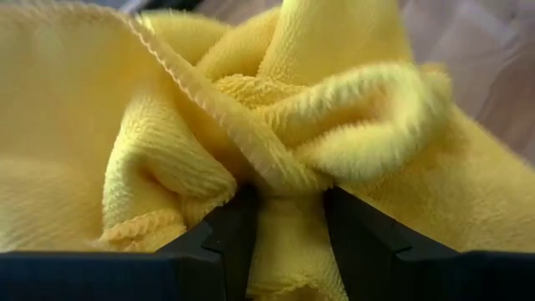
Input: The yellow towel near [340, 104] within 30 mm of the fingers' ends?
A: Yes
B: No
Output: B: No
